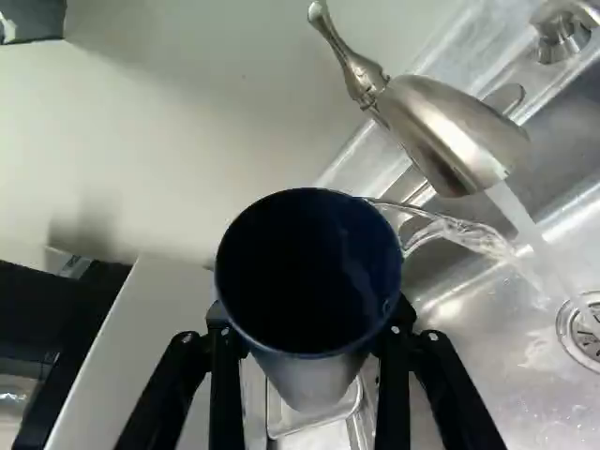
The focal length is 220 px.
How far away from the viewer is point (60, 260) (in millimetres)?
402

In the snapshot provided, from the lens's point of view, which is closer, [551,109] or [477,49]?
[551,109]

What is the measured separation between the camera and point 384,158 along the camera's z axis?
0.43 m

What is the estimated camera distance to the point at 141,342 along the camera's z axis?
358 millimetres

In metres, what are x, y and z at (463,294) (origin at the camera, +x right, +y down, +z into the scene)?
(0.305, 0.119, 0.440)

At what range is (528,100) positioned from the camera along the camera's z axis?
0.28m

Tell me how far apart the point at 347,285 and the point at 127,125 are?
445mm

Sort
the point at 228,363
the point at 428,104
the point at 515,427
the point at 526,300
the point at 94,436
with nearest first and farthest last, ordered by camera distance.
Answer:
the point at 228,363 < the point at 428,104 < the point at 94,436 < the point at 515,427 < the point at 526,300

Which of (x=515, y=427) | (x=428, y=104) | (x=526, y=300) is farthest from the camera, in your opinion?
(x=526, y=300)

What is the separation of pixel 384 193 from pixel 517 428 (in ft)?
1.36

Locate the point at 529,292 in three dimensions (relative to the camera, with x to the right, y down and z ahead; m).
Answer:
(0.369, 0.097, 0.368)

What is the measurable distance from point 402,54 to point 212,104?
0.31 m

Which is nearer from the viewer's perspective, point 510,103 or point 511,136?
point 511,136

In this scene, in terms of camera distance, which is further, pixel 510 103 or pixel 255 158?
pixel 255 158

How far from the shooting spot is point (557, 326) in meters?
0.33

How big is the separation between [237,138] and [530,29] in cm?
48.0

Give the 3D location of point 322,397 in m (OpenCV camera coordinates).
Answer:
(0.008, 0.093, 0.128)

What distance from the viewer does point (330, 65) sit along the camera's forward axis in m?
0.35

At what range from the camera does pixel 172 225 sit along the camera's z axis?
51.0cm

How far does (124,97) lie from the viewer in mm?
338

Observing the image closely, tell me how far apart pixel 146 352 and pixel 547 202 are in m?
0.69

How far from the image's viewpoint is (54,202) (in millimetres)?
434

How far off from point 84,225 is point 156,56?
0.39 metres
